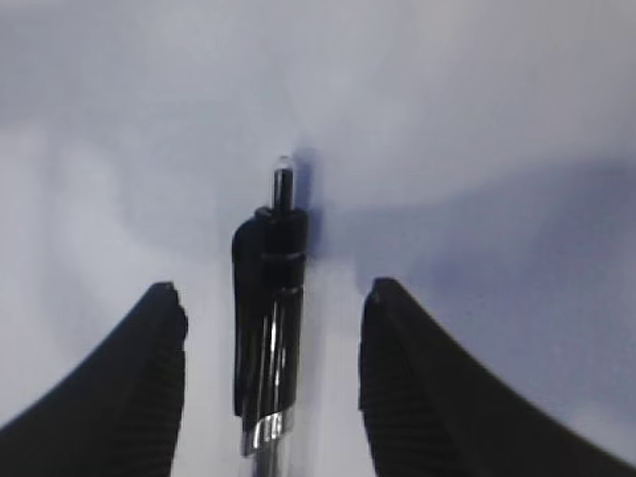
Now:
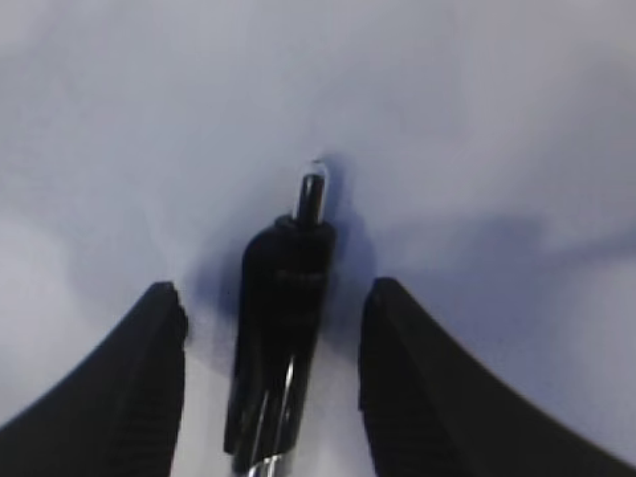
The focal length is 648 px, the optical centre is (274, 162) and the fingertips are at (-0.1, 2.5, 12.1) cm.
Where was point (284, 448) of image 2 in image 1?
[283, 407]
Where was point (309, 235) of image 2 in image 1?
[285, 220]
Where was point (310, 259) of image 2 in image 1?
[288, 241]
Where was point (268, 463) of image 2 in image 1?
[270, 419]
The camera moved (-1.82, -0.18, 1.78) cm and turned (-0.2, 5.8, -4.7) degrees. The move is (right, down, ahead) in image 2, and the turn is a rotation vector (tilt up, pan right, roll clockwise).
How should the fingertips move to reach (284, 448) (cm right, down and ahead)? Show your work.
Same point in image 1: (283, 407)
Lens distortion: small
Without the rotation = (283, 407) rotated by (0.2, -5.8, 4.7) degrees = (197, 403)
Shift in x = 197 - 284 = -87 px
Pixels from centre = 197 - 274 = -77 px
Depth = (focal length * move right - pixels from centre * move ahead) / shift = (648 * (-1.82) - (-77) * 1.78) / (-87) = (-1179.36 - (-137.06)) / (-87) = -1042.3 / (-87) = 12.0 cm
Right of the camera = (x - centre x) * depth / focal length = (284 - 274) * 12.0 / 648 = 0.2 cm
Down from the camera = (y - centre y) * depth / focal length = (448 - 162) * 12.0 / 648 = 5.3 cm
Offset = (right, down, depth) - fingertips = (0.2, 5.3, 12.0) - (-0.1, 2.5, 12.1) = (0.3, 2.8, -0.1) cm
Would the fingertips close on that exact spot? no
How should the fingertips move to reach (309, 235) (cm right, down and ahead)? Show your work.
Same point in image 1: (285, 220)
Lens distortion: small
Without the rotation = (285, 220) rotated by (0.2, -5.8, 4.7) degrees = (215, 216)
Shift in x = 215 - 309 = -94 px
Pixels from centre = 215 - 274 = -59 px
Depth = (focal length * move right - pixels from centre * move ahead) / shift = (648 * (-1.82) - (-59) * 1.78) / (-94) = (-1179.36 - (-105.02)) / (-94) = -1074.34 / (-94) = 11.4 cm
Right of the camera = (x - centre x) * depth / focal length = (309 - 274) * 11.4 / 648 = 0.6 cm
Down from the camera = (y - centre y) * depth / focal length = (235 - 162) * 11.4 / 648 = 1.3 cm
Offset = (right, down, depth) - fingertips = (0.6, 1.3, 11.4) - (-0.1, 2.5, 12.1) = (0.7, -1.2, -0.7) cm
Would the fingertips close on that exact spot? maybe
